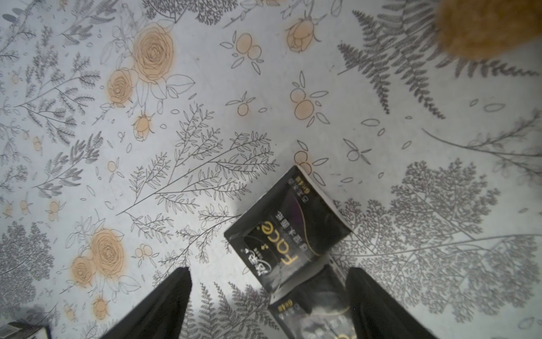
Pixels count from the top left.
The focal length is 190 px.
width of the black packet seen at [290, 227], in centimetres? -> Maybe 6.2 centimetres.
